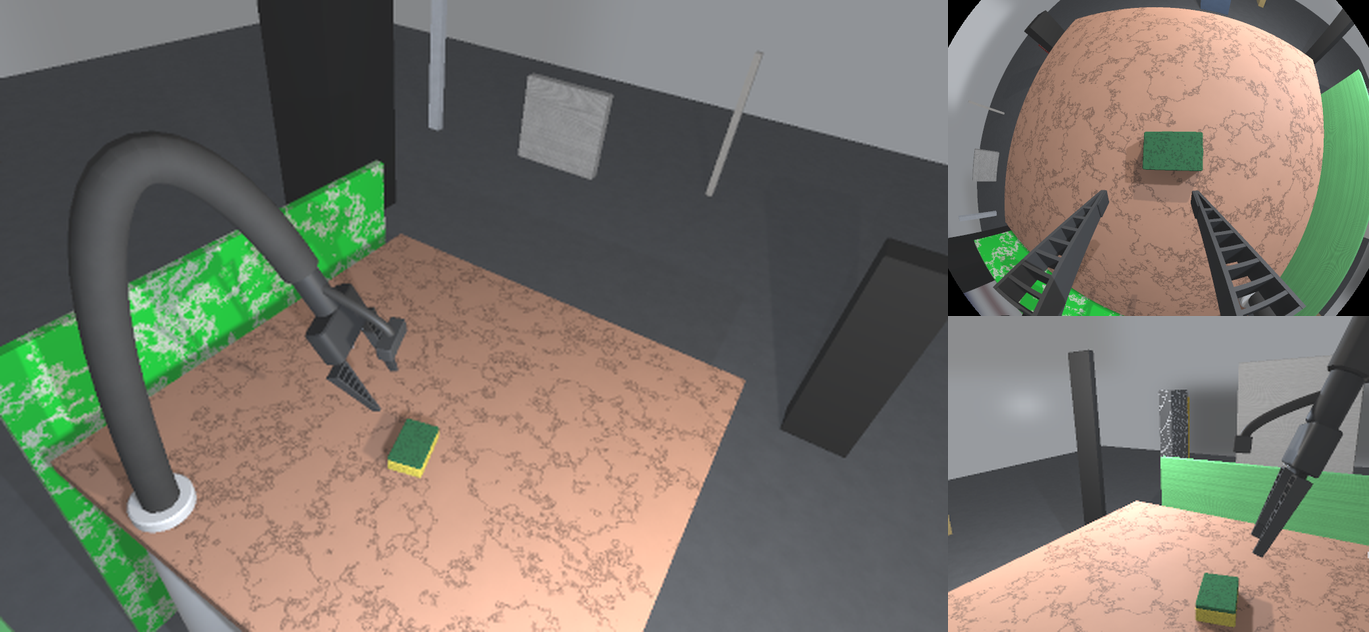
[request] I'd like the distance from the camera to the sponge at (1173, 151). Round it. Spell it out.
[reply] Twenty-one centimetres.
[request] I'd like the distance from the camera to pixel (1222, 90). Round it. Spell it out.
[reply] Twenty-four centimetres.
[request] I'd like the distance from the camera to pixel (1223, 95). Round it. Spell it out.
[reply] Twenty-four centimetres.
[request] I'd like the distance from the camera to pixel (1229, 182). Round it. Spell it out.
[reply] Twenty-two centimetres.
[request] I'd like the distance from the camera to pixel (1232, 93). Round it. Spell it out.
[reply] Twenty-four centimetres.
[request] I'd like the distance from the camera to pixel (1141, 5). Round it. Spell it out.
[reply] One hundred seventeen centimetres.
